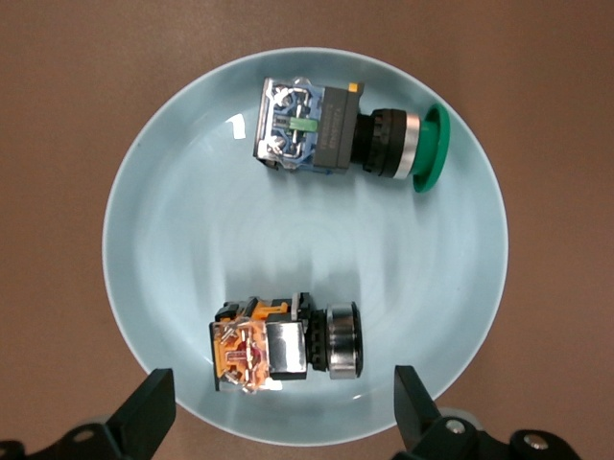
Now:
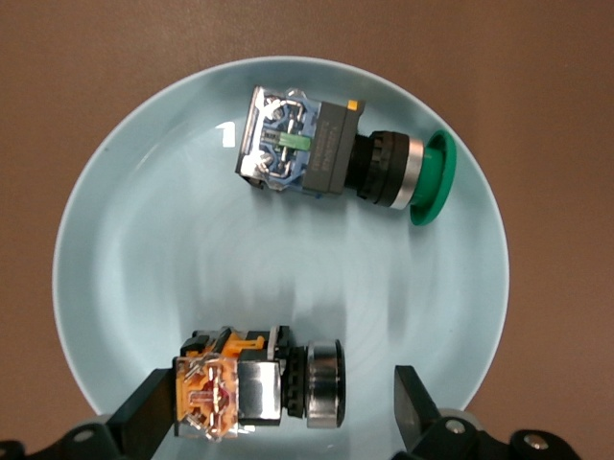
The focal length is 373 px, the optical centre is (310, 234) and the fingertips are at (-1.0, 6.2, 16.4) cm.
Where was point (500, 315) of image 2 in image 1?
[500, 271]
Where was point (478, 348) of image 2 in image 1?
[483, 303]
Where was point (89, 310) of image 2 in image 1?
[135, 289]
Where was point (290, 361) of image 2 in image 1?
[312, 321]
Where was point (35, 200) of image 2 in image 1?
[79, 196]
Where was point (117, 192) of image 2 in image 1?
[150, 183]
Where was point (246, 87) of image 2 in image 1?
[256, 79]
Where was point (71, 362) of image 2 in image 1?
[125, 336]
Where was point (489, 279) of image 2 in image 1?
[490, 239]
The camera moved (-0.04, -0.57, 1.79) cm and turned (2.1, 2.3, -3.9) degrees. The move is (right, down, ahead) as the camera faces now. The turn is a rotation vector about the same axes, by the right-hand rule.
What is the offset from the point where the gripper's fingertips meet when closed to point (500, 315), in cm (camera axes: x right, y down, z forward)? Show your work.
Same point in image 1: (500, 271)
Lens distortion: small
Corrected for the turn = (500, 271) rotated by (-2.1, -2.3, 3.9) degrees = (479, 296)
Parallax in x = 479 - 500 = -21 px
Pixels from centre = 479 - 310 = 169 px
Depth = (focal length * move right - pixels from centre * move ahead) / parallax = (373 * (-0.04) - 169 * 1.79) / (-21) = (-14.92 - 302.51) / (-21) = -317.43 / (-21) = 15.1 cm
Right of the camera = (x - centre x) * depth / focal length = (500 - 310) * 15.1 / 373 = 7.7 cm
Down from the camera = (y - centre y) * depth / focal length = (315 - 234) * 15.1 / 373 = 3.3 cm
Offset = (right, down, depth) - fingertips = (7.7, 3.3, 15.1) - (-1.0, 6.2, 16.4) = (8.7, -2.9, -1.3) cm
Would closing now pinch that exact spot? no
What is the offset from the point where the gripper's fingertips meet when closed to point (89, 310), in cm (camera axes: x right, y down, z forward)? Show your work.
Same point in image 1: (135, 289)
Lens distortion: small
Corrected for the turn = (135, 289) rotated by (-2.1, -2.3, 3.9) degrees = (111, 291)
Parallax in x = 111 - 89 = 22 px
Pixels from centre = 111 - 310 = -199 px
Depth = (focal length * move right - pixels from centre * move ahead) / parallax = (373 * (-0.04) - (-199) * 1.79) / 22 = (-14.92 - (-356.21)) / 22 = 341.29 / 22 = 15.5 cm
Right of the camera = (x - centre x) * depth / focal length = (89 - 310) * 15.5 / 373 = -9.2 cm
Down from the camera = (y - centre y) * depth / focal length = (310 - 234) * 15.5 / 373 = 3.2 cm
Offset = (right, down, depth) - fingertips = (-9.2, 3.2, 15.5) - (-1.0, 6.2, 16.4) = (-8.2, -3.0, -0.9) cm
Would closing now pinch that exact spot? no
